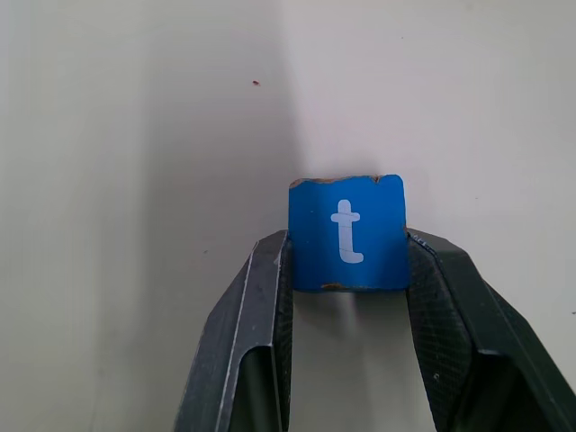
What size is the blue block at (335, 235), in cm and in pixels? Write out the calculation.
Actual span ~ 3.1 cm
Edges: (291, 237), (405, 232)
Apparent span = sqrt((405 - 291)**2 + (237 - 232)**2) = 114 px
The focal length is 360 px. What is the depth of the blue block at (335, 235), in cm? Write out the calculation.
Distance from the camera = focal length * actual span / apparent span = 360 * 3.1 / 114 = 9.8 cm
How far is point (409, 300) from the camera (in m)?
0.094
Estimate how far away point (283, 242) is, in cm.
9.2
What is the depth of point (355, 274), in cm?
9.3
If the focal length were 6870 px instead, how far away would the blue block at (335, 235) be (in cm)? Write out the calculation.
Distance from the camera = focal length * actual span / apparent span = 6870 * 3.1 / 114 = 186.8 cm
